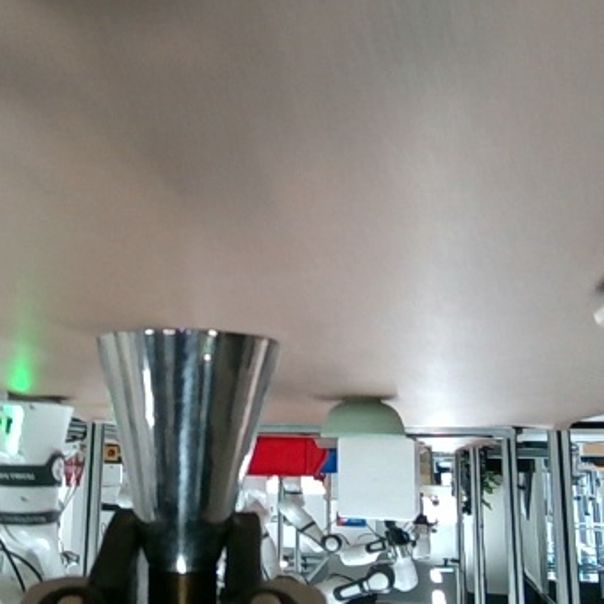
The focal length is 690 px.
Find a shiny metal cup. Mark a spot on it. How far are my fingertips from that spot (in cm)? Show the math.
Where the fingertips would meet: pixel (183, 577), depth ~ 16.4 cm
Shiny metal cup: pixel (188, 388), depth ~ 13.9 cm
Ahead = object depth - fingertip depth = 13.9 - 16.4 = -2.5 cm
Right of the fingertips ~ 0.3 cm
Down from the fingertips ~ -4.8 cm
Total distance = sqrt(ahead**2 + right**2 + down**2) = sqrt((-2.5)**2 + 0.3**2 + (-4.8)**2) = 5.4 cm
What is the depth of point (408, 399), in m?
1.030
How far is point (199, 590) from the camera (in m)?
0.143
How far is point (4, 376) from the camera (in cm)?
85.8
